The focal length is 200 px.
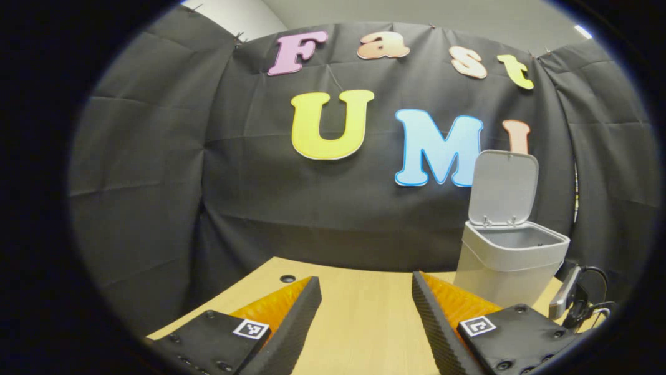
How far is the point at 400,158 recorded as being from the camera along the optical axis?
27.39 inches

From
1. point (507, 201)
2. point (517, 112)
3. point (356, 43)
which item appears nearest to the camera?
point (507, 201)

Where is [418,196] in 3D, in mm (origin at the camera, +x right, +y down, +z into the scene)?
(310, 39, 676)

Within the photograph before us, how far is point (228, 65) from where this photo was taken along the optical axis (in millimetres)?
880

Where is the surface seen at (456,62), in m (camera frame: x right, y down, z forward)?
(0.541, -0.669, 0.612)

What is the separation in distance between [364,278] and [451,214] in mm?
426

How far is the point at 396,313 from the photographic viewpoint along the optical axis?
43.2 centimetres

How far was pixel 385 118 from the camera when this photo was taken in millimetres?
705

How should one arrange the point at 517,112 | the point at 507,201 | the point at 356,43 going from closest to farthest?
the point at 507,201, the point at 517,112, the point at 356,43

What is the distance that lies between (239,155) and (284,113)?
0.953ft

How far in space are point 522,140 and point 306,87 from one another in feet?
3.28

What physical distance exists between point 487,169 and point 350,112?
1.809ft

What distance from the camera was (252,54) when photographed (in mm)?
851

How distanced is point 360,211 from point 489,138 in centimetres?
63.6

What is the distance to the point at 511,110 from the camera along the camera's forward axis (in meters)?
0.56

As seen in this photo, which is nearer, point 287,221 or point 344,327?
point 344,327

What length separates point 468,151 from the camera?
0.62 metres

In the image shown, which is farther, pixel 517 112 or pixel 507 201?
pixel 517 112

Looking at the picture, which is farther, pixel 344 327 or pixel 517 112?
pixel 517 112

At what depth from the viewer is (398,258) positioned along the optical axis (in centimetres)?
70.0

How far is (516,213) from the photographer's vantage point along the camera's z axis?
1.216 ft

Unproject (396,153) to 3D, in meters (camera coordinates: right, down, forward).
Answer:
(0.231, -0.146, 0.699)

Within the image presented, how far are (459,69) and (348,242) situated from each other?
3.277 feet
